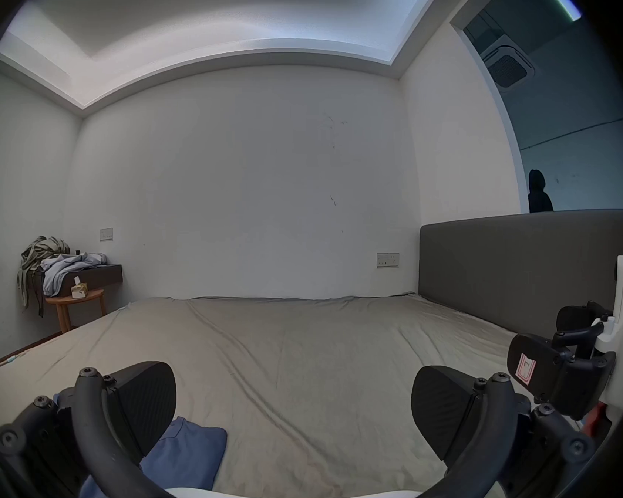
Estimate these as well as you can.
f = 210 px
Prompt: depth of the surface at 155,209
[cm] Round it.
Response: Roughly 122 cm from the viewpoint.

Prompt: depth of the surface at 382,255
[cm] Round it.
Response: Roughly 142 cm from the viewpoint.

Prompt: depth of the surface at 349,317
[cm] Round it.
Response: Roughly 99 cm from the viewpoint.

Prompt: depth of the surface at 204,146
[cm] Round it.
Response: Roughly 125 cm from the viewpoint.

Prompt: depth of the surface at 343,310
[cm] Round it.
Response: Roughly 112 cm from the viewpoint.

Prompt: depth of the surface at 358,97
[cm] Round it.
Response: Roughly 138 cm from the viewpoint.

